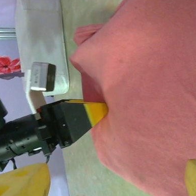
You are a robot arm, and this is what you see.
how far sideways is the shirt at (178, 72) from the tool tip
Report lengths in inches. About 2.0 inches to the right, I think.
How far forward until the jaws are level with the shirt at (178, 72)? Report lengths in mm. Looks like 85 millimeters.
